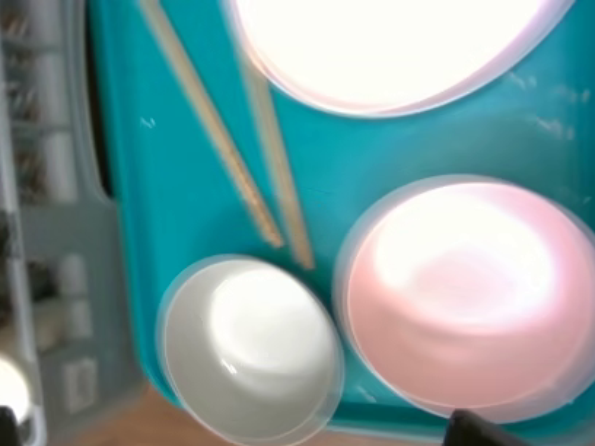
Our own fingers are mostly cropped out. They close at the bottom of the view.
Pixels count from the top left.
Question: Up-down offset from the TCP line to the teal tray near column 535, row 131, per the wrist camera? A rough figure will do.
Answer: up by 3 centimeters

Question: In a straight line, how far is the bowl near column 248, row 340 from the fingertips? A rough figure will do.
Answer: 25 centimeters

Question: Forward gap along the tool axis between gripper tips and the teal tray near column 535, row 131? A rough figure will do.
Answer: 18 centimeters

Question: How far is the teal tray near column 535, row 131 displaced sideways from the gripper fingers? A rough figure will do.
Answer: right by 16 centimeters

